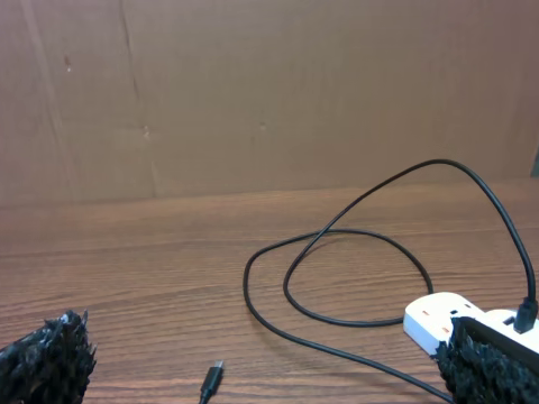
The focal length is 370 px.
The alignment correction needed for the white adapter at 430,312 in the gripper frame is 13.9 cm right and 15.5 cm down.
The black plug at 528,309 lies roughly 24.0 cm from the fingertips.
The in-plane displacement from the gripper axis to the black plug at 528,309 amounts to 17.6 cm right and 10.2 cm down.
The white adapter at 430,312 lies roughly 27.8 cm from the fingertips.
